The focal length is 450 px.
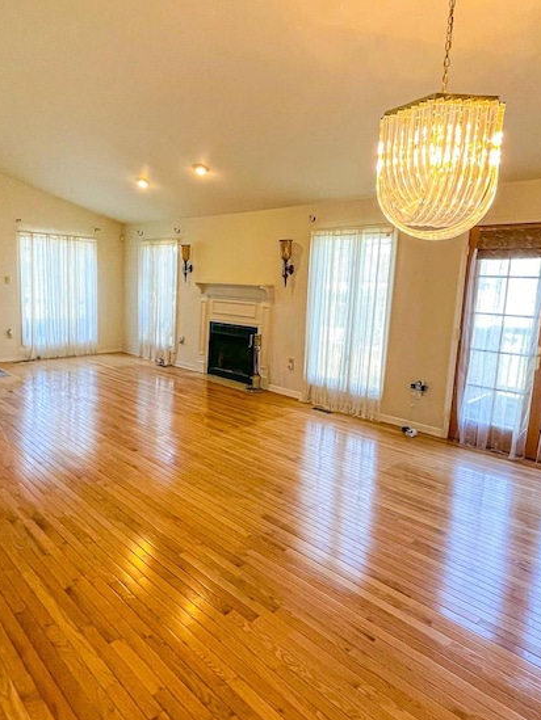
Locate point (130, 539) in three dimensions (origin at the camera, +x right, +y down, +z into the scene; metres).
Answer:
(-0.81, 1.03, 2.55)

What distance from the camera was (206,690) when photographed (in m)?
1.68

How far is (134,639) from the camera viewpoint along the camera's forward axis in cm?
187

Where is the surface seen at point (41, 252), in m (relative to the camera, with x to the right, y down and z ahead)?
(-3.84, -1.80, 7.16)

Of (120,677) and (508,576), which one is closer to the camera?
(120,677)

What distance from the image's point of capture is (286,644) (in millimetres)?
1919

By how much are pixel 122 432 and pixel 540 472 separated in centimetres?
375

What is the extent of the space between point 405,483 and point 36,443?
313 cm

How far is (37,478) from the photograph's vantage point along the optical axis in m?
3.21

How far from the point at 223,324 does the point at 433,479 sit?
13.0 feet

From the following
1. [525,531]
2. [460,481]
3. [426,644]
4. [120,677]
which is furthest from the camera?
[460,481]

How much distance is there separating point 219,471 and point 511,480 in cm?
238

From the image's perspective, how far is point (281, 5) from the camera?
2563 millimetres

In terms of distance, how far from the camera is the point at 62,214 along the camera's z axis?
7.33 meters

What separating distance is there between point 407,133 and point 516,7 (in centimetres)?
112

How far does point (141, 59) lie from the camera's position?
10.6ft

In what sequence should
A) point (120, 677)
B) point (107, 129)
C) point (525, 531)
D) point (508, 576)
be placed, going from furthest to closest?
point (107, 129), point (525, 531), point (508, 576), point (120, 677)

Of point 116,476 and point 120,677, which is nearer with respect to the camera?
point 120,677

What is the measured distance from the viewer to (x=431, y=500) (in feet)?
10.9

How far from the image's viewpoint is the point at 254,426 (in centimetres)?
471

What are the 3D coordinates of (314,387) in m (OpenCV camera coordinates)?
(0.53, 0.34, 5.68)

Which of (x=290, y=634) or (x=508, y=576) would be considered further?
(x=508, y=576)

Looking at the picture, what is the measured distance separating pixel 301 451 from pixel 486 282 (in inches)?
93.0
